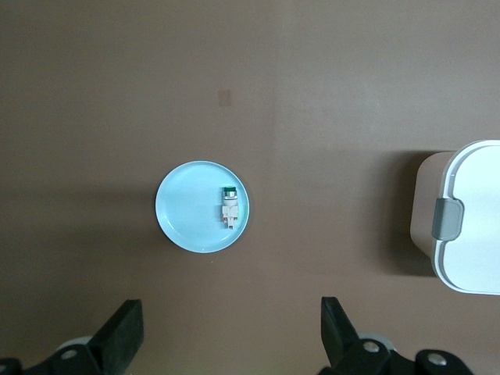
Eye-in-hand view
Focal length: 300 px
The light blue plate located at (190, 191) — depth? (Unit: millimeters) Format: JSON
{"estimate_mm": 605}
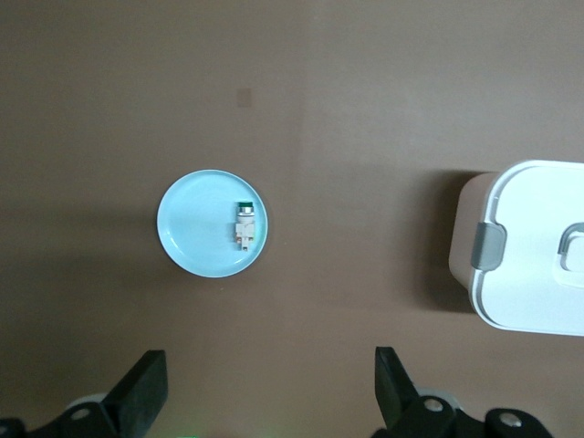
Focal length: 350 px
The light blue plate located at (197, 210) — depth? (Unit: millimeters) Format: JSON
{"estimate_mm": 604}
